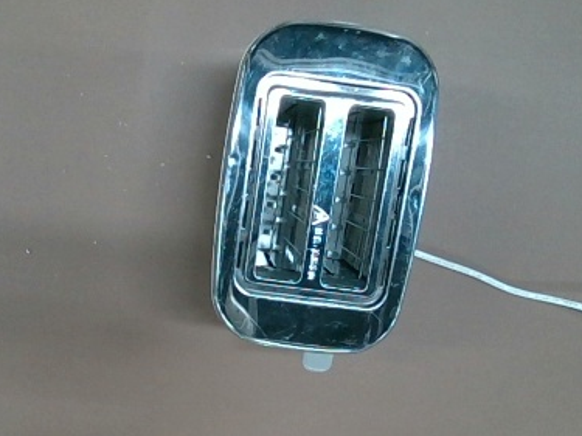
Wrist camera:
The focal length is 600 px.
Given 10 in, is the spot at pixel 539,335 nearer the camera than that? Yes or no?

no

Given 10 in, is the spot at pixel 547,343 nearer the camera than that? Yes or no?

no

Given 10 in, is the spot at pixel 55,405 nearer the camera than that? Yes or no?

no

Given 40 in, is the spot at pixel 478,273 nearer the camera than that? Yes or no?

yes

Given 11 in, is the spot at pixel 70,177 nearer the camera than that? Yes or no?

no

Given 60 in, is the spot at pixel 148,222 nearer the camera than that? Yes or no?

yes

